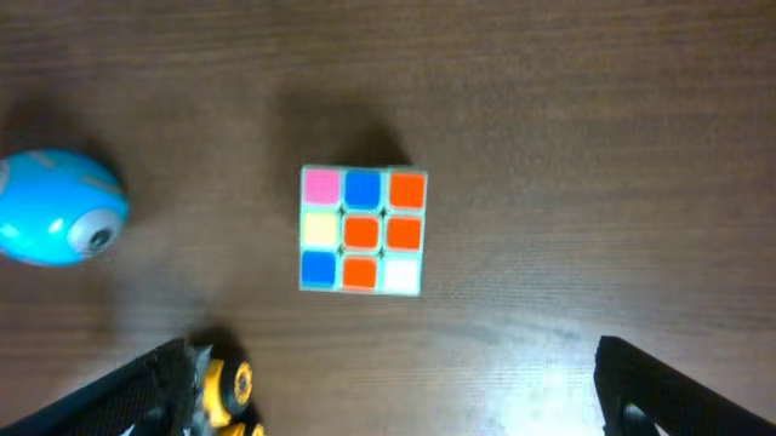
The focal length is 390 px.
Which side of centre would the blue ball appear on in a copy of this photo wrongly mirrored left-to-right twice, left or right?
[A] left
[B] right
A
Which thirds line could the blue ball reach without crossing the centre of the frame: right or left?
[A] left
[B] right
A
